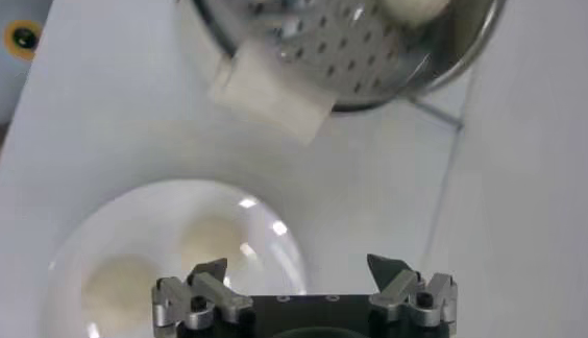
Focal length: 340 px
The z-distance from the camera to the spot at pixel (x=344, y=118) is 509 mm.
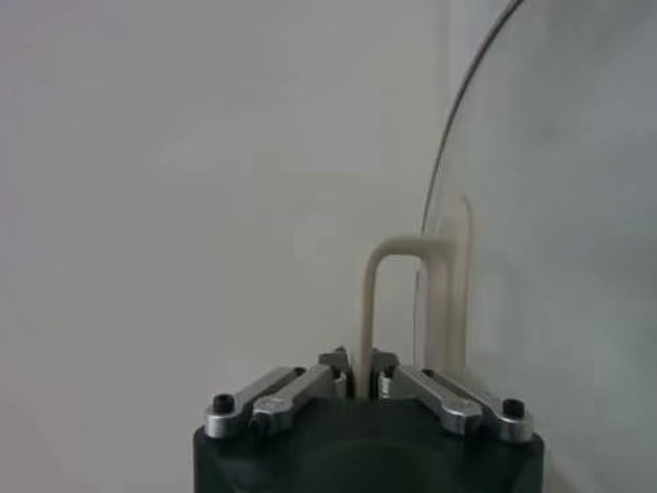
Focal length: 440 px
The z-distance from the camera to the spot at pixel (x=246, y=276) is 633 mm.
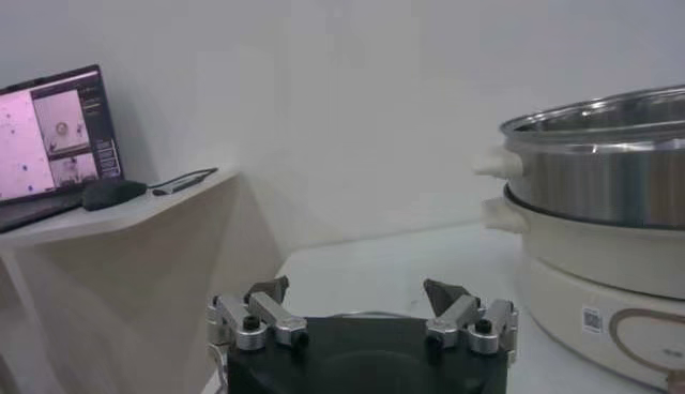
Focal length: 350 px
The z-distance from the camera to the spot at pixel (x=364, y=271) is 619 mm.
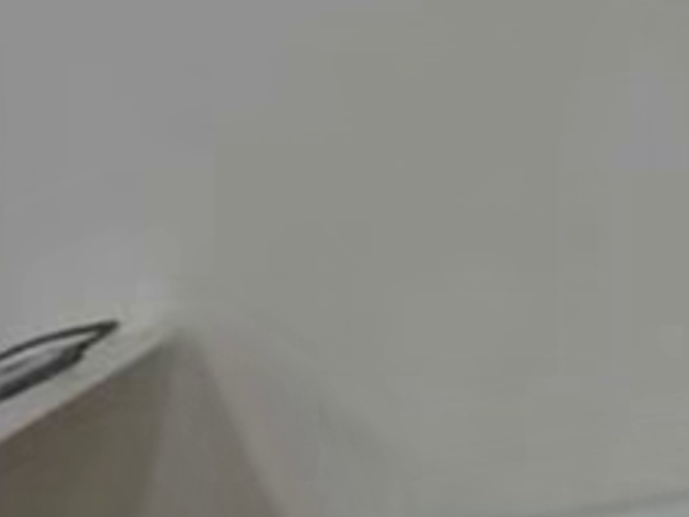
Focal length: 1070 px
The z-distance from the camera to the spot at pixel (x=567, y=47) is 701 mm.
